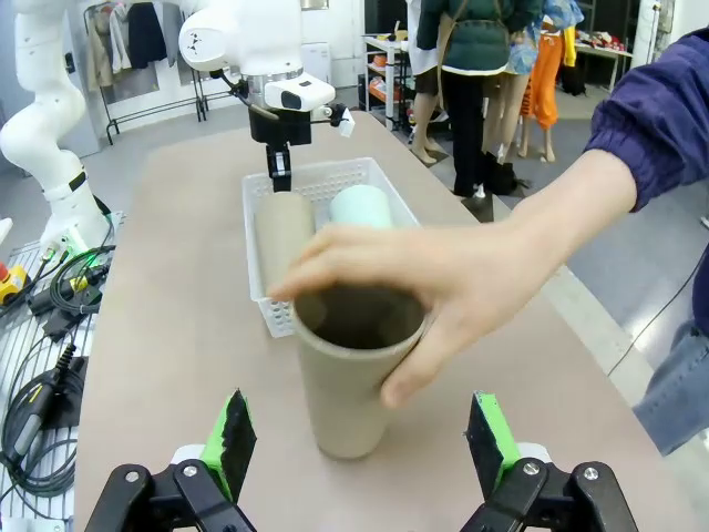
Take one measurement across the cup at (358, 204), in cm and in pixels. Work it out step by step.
Physical size ≈ 7.4 cm
Endpoints: (331, 202), (389, 207)
Apparent size = sqrt((389 - 331)^2 + (207 - 202)^2) = 58 px
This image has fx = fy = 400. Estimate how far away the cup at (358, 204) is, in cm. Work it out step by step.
Depth = focal length * physical size / apparent size = 400 * 7.4 / 58 = 51.0 cm
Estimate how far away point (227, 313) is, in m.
0.480
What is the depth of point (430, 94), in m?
2.213
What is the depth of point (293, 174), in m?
0.602
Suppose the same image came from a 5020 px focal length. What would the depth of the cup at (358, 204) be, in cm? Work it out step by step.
Depth = focal length * physical size / apparent size = 5020 * 7.4 / 58 = 640.5 cm
